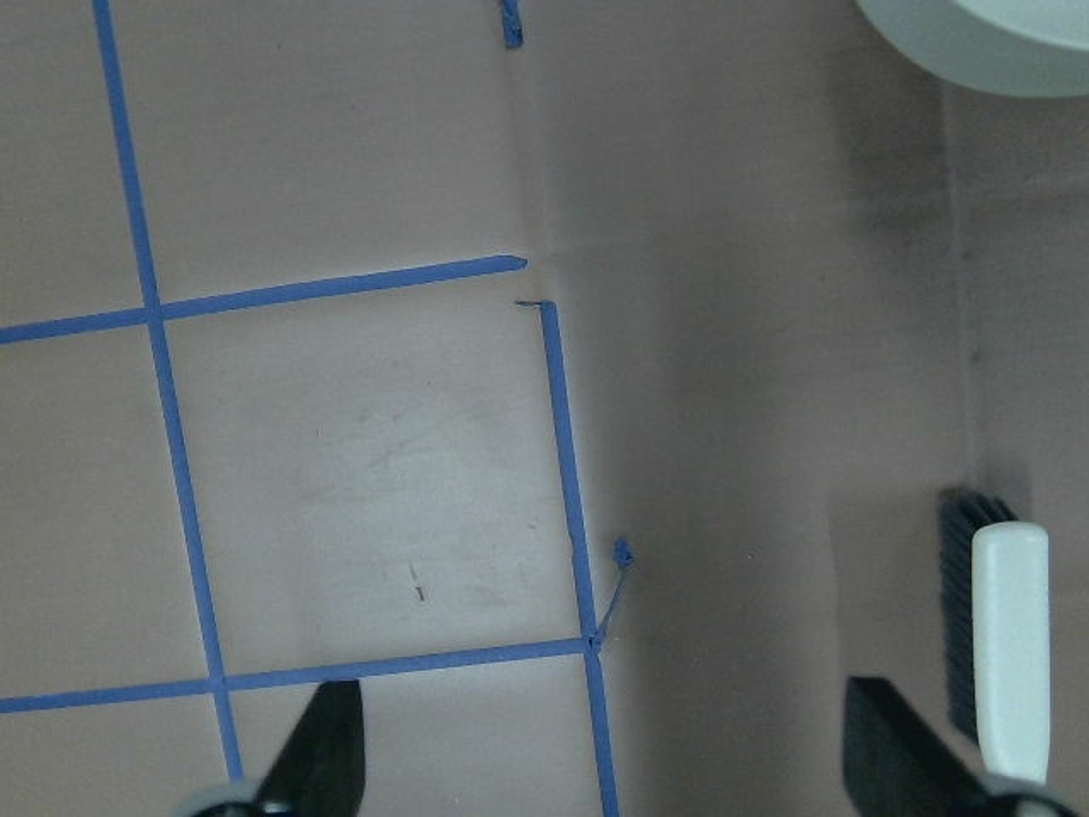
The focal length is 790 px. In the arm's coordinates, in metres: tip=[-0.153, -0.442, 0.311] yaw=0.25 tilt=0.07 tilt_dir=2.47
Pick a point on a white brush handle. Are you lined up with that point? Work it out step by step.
White brush handle: pixel (1011, 634)
Going straight down, the gripper lands at: (596, 476)
Offset right in the image ≈ 0.220 m
Offset up in the image ≈ -0.083 m
Image right, in the arm's axes = (cos(yaw), sin(yaw)) = (cos(0.25), sin(0.25)) = (0.969, 0.247)
Image up, in the arm's axes = (-sin(yaw), cos(yaw)) = (-0.247, 0.969)
Move = offset right × image right + offset up × image up = 0.220 × (0.969, 0.247) + (-0.083) × (-0.247, 0.969) = (0.234, -0.026) m
New position = tip + move = (-0.153, -0.442) + (0.234, -0.026) = (0.081, -0.468) m
Distance to move = √(0.234² + (-0.026)²) = 0.235 m
Lined up (within 0.02 m)? 0.235 ≥ 0.02, so no
